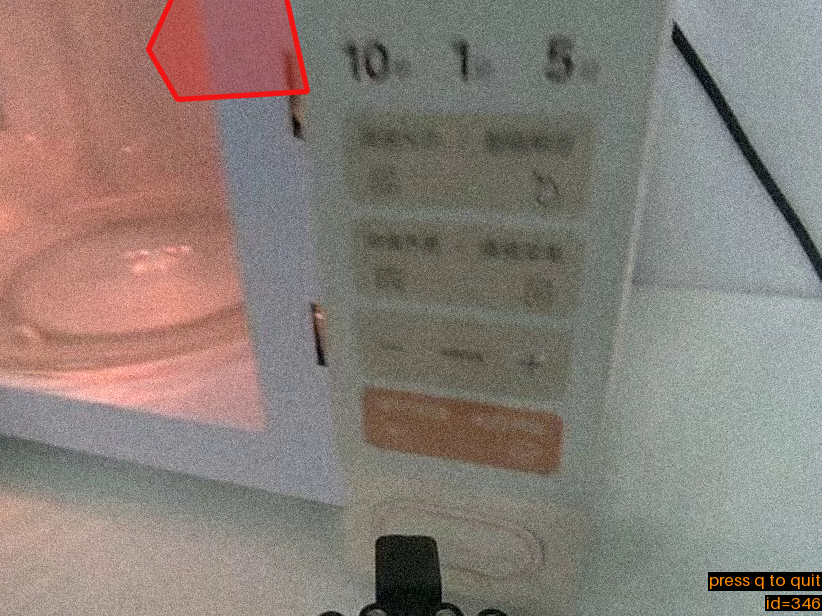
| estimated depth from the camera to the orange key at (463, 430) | 191 mm |
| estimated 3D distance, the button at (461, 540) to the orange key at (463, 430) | 46 mm |
